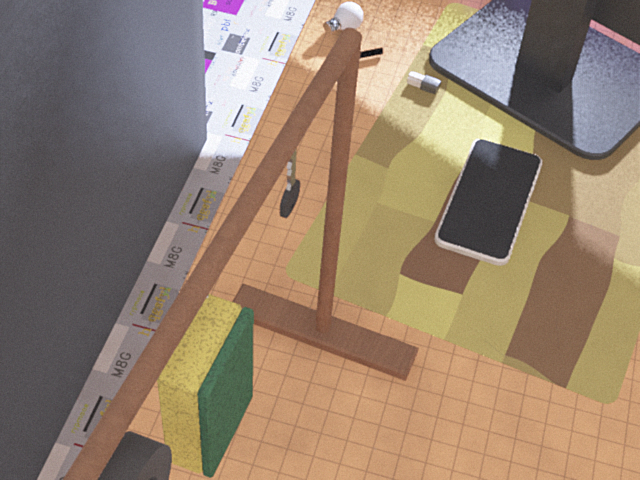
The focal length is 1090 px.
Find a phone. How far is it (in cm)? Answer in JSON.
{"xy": [489, 202], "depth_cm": 101.4}
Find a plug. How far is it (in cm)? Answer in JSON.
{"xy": [424, 82], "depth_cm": 110.8}
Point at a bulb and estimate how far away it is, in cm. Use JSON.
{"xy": [344, 18], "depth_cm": 114.9}
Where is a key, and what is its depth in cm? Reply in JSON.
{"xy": [290, 190], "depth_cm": 64.3}
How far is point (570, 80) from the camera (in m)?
1.118
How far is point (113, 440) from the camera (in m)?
0.483
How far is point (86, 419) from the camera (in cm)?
158.1
